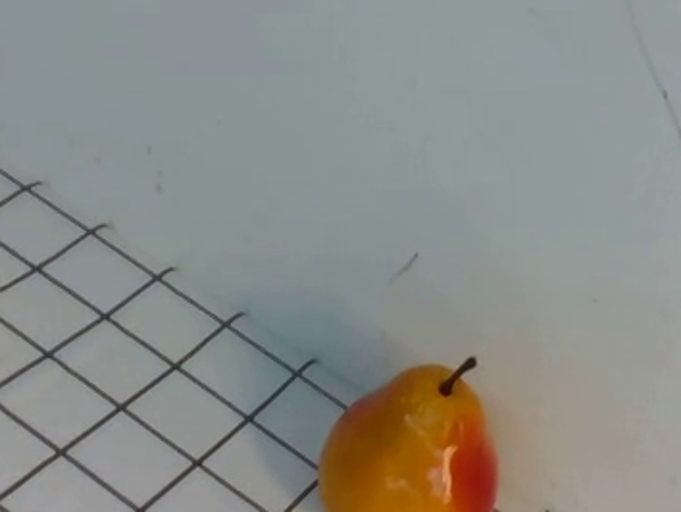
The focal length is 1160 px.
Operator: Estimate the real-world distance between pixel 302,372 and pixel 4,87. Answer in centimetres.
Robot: 23.1 centimetres
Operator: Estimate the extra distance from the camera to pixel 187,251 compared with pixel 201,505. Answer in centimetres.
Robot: 10.2 centimetres
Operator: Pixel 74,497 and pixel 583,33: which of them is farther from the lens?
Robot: Pixel 74,497
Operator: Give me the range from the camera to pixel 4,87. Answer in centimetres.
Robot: 65.8 centimetres
